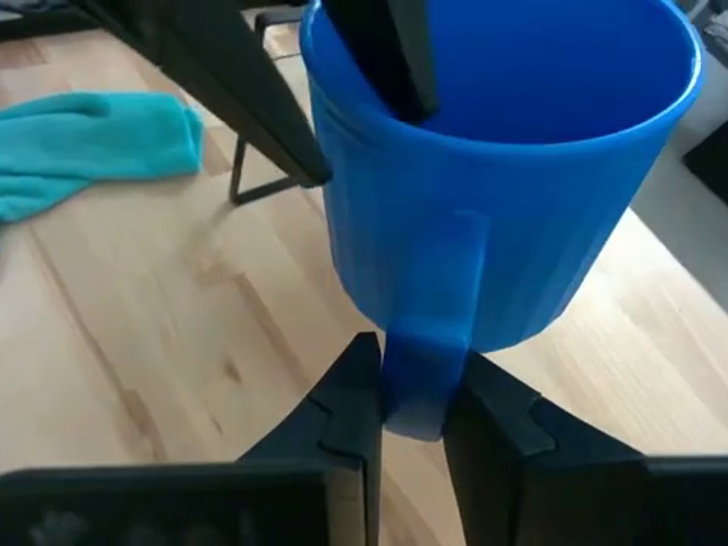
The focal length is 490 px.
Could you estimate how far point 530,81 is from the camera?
5.57 inches

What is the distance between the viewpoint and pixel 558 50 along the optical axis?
0.133m

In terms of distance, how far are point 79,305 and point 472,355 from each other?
34.2 cm

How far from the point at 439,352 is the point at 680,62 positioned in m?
0.081

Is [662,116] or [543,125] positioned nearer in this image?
[662,116]

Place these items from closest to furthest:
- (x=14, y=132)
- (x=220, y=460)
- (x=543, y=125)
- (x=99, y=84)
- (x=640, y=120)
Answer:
1. (x=640, y=120)
2. (x=543, y=125)
3. (x=220, y=460)
4. (x=14, y=132)
5. (x=99, y=84)

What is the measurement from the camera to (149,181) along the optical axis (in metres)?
0.420

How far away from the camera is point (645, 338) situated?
0.301 m

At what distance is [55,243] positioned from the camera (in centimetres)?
36.9

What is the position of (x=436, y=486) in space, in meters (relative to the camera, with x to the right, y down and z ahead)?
(0.054, 0.159, 0.367)

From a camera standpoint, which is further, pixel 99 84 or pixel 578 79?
pixel 99 84

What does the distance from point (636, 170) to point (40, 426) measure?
1.161 feet

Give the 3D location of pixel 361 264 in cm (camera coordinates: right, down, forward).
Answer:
(-0.1, -0.2, 12.8)

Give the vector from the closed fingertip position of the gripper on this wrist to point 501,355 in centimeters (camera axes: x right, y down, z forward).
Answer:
(6.1, 2.6, 15.5)

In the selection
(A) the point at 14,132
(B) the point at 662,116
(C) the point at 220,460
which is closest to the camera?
(B) the point at 662,116

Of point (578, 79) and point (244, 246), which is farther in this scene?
point (244, 246)

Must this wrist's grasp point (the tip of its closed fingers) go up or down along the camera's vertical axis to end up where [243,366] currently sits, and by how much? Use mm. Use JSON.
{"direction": "down", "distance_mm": 51}

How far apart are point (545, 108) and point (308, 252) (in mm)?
309

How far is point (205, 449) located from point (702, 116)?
114.76 inches

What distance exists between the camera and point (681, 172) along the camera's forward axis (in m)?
2.194

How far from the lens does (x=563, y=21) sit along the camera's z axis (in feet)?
0.422

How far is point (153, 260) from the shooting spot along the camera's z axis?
38.6cm

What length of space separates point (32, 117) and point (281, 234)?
0.209 metres

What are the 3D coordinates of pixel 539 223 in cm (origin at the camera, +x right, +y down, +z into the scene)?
(3.3, -0.9, 9.3)

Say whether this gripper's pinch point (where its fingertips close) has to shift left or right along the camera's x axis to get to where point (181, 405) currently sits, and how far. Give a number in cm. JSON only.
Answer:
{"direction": "left", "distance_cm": 13.8}

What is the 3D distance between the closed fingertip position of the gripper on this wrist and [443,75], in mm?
88

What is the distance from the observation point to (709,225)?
2064 mm
